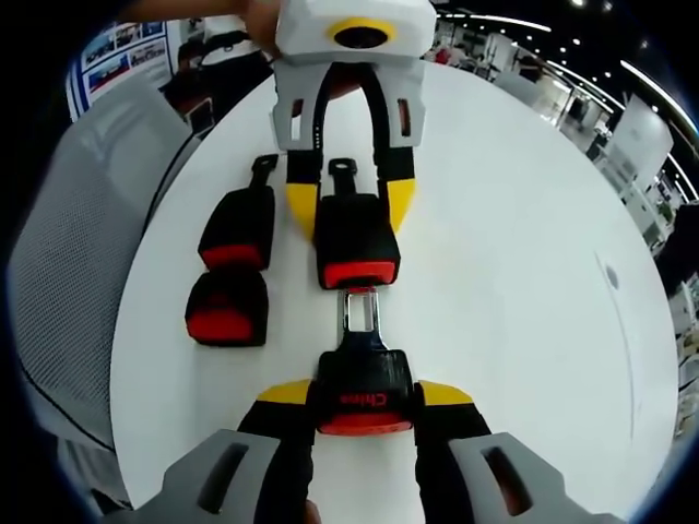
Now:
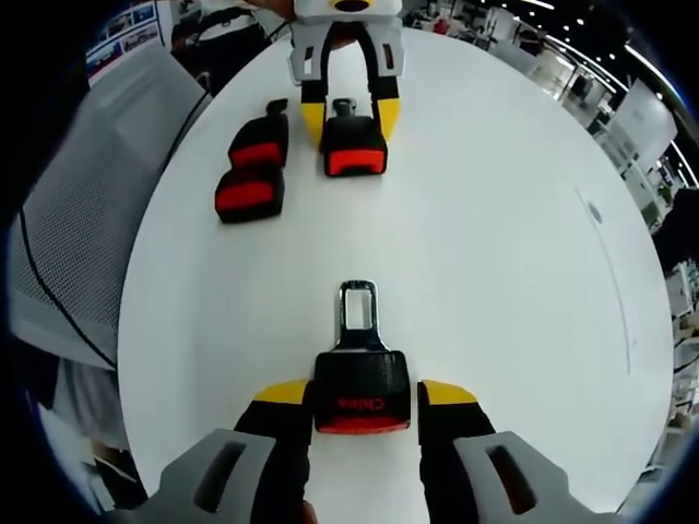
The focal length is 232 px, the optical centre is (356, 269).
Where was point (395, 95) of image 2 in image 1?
[410, 175]
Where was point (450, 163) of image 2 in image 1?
[469, 254]
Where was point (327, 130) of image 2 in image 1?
[320, 220]
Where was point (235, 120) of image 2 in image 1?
[217, 181]
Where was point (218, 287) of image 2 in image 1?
[205, 417]
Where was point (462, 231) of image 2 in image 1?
[478, 355]
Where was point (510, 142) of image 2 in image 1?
[530, 206]
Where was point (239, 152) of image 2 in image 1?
[211, 251]
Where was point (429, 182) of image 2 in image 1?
[445, 289]
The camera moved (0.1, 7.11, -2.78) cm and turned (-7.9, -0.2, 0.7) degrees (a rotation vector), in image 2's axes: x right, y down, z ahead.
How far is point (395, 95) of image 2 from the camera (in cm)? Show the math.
In image 1: (410, 175)
Lens distortion: too large to triangulate
Depth by eye ~ 16.9 cm
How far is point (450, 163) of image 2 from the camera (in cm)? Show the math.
In image 1: (469, 254)
Lens distortion: too large to triangulate
Depth by eye ~ 20.9 cm
